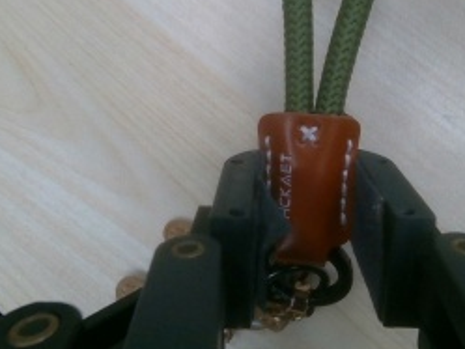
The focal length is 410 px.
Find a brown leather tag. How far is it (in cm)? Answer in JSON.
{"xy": [309, 142], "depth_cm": 8.4}
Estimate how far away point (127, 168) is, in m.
0.135
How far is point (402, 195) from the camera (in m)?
0.079
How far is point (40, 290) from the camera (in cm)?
13.7
